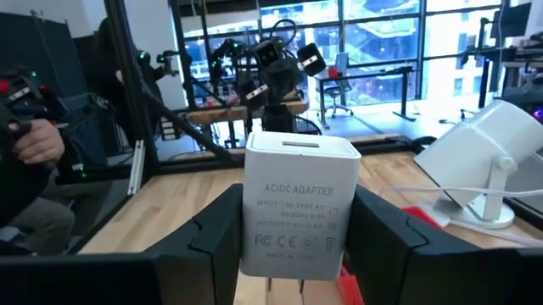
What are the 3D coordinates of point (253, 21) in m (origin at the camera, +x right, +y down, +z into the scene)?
(-0.227, -1.714, 3.669)

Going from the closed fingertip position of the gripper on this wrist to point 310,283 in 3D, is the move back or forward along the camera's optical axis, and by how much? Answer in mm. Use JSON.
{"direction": "forward", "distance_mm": 242}

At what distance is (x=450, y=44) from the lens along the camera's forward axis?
3661 mm

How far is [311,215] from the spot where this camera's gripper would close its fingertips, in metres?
0.022

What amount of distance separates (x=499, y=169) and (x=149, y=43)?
148.26 inches

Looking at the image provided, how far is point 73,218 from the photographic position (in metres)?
1.269

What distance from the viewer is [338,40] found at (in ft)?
12.417

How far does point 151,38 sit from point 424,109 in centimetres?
364.7

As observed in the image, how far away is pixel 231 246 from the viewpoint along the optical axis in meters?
0.078

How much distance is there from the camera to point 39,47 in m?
2.673

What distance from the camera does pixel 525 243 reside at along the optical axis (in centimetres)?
37.5

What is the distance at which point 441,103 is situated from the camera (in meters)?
3.747

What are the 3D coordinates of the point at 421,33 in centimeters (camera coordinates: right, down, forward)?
(203.3, -156.7, 367.4)

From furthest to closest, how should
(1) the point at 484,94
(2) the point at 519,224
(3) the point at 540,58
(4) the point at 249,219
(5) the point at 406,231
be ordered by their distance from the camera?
(1) the point at 484,94
(3) the point at 540,58
(2) the point at 519,224
(4) the point at 249,219
(5) the point at 406,231

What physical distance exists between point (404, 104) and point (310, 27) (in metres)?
1.655

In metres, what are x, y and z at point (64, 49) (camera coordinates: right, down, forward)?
(-2.269, -1.103, 2.996)

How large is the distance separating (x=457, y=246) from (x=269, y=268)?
0.057 meters

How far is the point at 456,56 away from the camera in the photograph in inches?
144.97

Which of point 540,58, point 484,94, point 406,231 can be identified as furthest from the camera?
point 484,94

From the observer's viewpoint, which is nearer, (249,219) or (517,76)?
(249,219)

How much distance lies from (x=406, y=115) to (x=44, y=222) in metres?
3.799

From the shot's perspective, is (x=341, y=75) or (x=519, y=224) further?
(x=341, y=75)

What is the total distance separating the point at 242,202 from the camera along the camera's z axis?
0.297 ft

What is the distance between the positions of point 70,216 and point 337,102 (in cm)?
338.3

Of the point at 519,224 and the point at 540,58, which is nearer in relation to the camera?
the point at 519,224

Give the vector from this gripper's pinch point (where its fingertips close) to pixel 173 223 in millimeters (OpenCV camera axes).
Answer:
(-194, 121, 413)

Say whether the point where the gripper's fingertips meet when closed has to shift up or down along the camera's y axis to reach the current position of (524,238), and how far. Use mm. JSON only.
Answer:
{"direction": "down", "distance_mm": 107}
